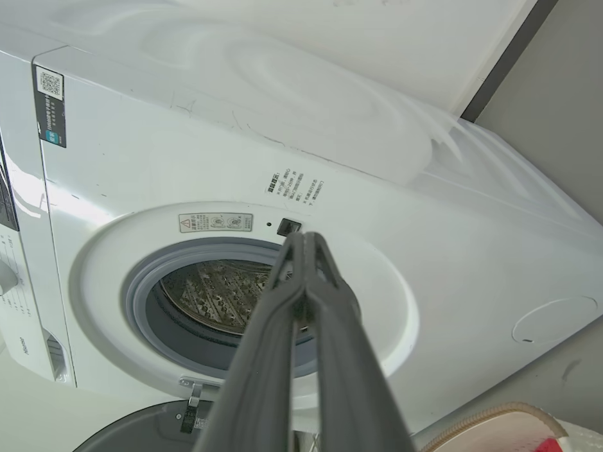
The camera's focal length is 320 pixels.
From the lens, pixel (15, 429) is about 100.8 centimetres away.
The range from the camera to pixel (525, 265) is 35.9 centimetres.
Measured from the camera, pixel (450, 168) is 40.0 centimetres away.
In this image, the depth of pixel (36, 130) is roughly 26.4 centimetres.
